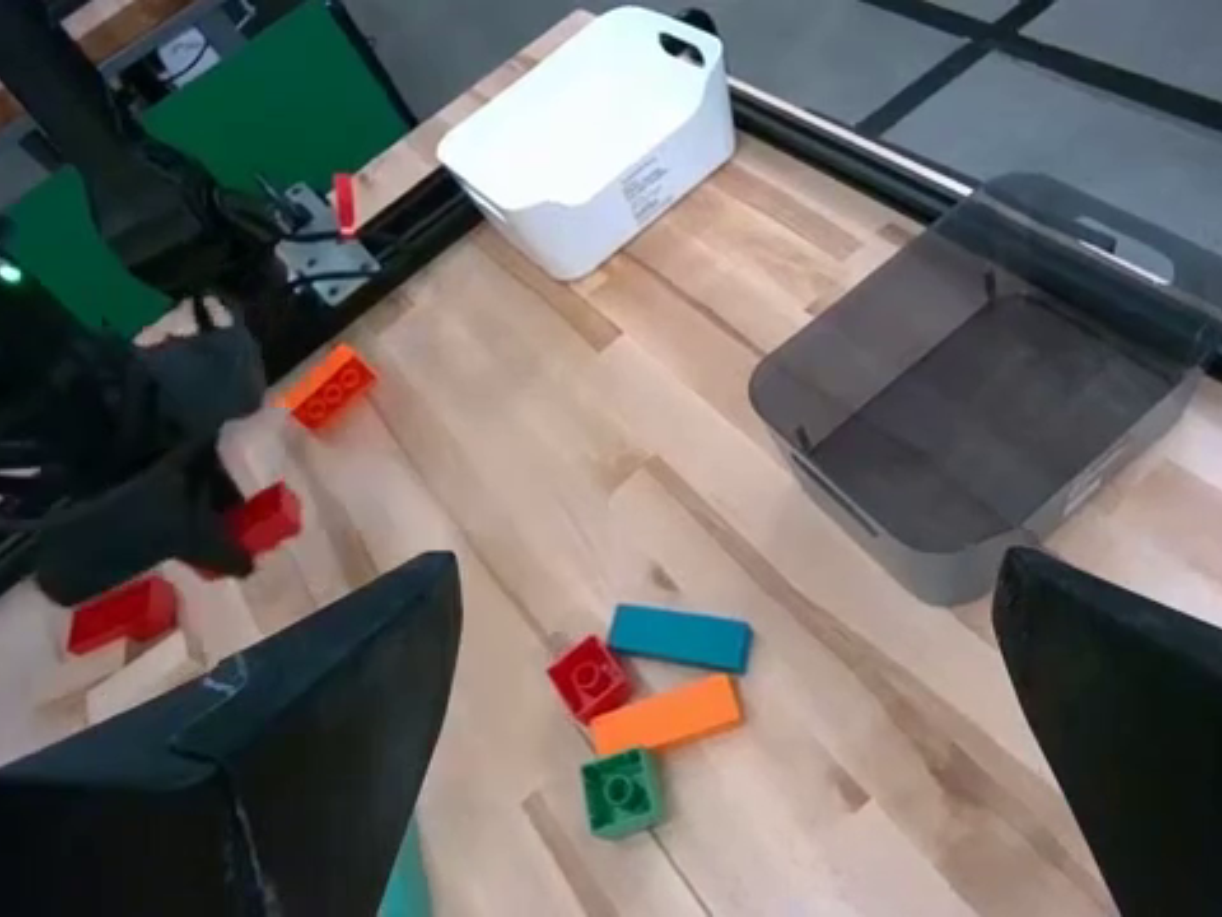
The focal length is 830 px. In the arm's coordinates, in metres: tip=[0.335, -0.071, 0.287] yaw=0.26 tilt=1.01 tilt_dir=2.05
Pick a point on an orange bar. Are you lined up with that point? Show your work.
Orange bar: at (675, 717)
Going straight down, the gripper lands at: (932, 893)
Error right in the image ~ -0.105 m
Error up in the image ~ 0.079 m
Image right, in the arm's axes = (cos(yaw), sin(yaw)) = (cos(0.26), sin(0.26)) = (0.966, 0.257)
Image up, in the arm's axes = (-sin(yaw), cos(yaw)) = (-0.257, 0.966)
Move = error right * image right + error up * image up = -0.105 * (0.966, 0.257) + 0.079 * (-0.257, 0.966) = (-0.122, 0.049) m
Goal = tip + move = (0.335, -0.071) + (-0.122, 0.049) = (0.213, -0.022) m
Distance to move = sqrt((-0.122)**2 + 0.049**2) = 0.131 m
Lined up (within 0.02 m)? 0.131 >= 0.02, so no
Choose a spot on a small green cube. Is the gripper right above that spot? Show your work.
Small green cube: at (617, 778)
Going straight down, the gripper lands at: (932, 893)
Error right in the image ~ -0.131 m
Error up in the image ~ 0.050 m
Image right, in the arm's axes = (cos(yaw), sin(yaw)) = (cos(0.26), sin(0.26)) = (0.966, 0.257)
Image up, in the arm's axes = (-sin(yaw), cos(yaw)) = (-0.257, 0.966)
Move = error right * image right + error up * image up = -0.131 * (0.966, 0.257) + 0.050 * (-0.257, 0.966) = (-0.139, 0.015) m
Goal = tip + move = (0.335, -0.071) + (-0.139, 0.015) = (0.196, -0.056) m
Distance to move = sqrt((-0.139)**2 + 0.015**2) = 0.140 m
Lined up (within 0.02 m)? 0.140 >= 0.02, so no
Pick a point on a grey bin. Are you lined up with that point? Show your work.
Grey bin: at (996, 368)
Going straight down, the gripper lands at: (932, 893)
Error right in the image ~ 0.080 m
Error up in the image ~ 0.258 m
Image right, in the arm's axes = (cos(yaw), sin(yaw)) = (cos(0.26), sin(0.26)) = (0.966, 0.257)
Image up, in the arm's axes = (-sin(yaw), cos(yaw)) = (-0.257, 0.966)
Move = error right * image right + error up * image up = 0.080 * (0.966, 0.257) + 0.258 * (-0.257, 0.966) = (0.011, 0.270) m
Goal = tip + move = (0.335, -0.071) + (0.011, 0.270) = (0.346, 0.199) m
Distance to move = sqrt(0.011**2 + 0.270**2) = 0.270 m
Lined up (within 0.02 m)? 0.270 >= 0.02, so no
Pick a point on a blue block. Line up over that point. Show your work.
Blue block: at (686, 638)
Going straight down, the gripper lands at: (932, 893)
Error right in the image ~ -0.100 m
Error up in the image ~ 0.119 m
Image right, in the arm's axes = (cos(yaw), sin(yaw)) = (cos(0.26), sin(0.26)) = (0.966, 0.257)
Image up, in the arm's axes = (-sin(yaw), cos(yaw)) = (-0.257, 0.966)
Move = error right * image right + error up * image up = -0.100 * (0.966, 0.257) + 0.119 * (-0.257, 0.966) = (-0.127, 0.089) m
Goal = tip + move = (0.335, -0.071) + (-0.127, 0.089) = (0.208, 0.018) m
Distance to move = sqrt((-0.127)**2 + 0.089**2) = 0.155 m
Lined up already (within 0.02 m)? 0.155 >= 0.02, so no
